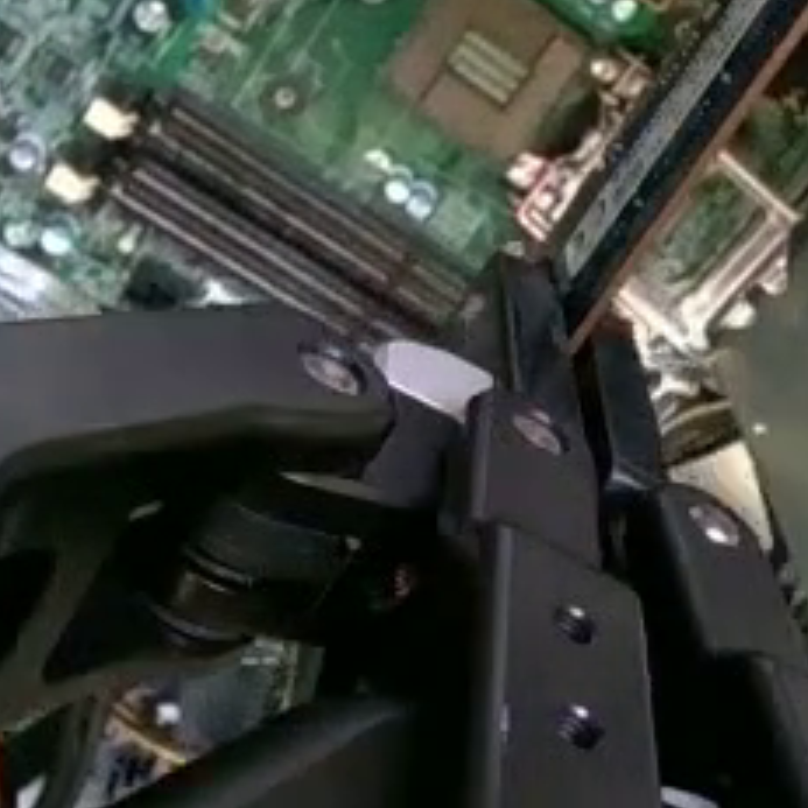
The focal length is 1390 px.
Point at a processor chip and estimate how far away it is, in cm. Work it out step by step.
Position in the image: (487, 64)
Edges: (424, 18), (557, 114)
Apparent size = √((557 - 424)² + (114 - 18)²) = 164 px
Actual size ≈ 4.3 cm
Distance from the camera = focal length · actual size / apparent size = 1390 · 4.3 / 164 = 36.4 cm
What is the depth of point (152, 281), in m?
0.383
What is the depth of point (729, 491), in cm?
44.1
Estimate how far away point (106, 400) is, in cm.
9.0
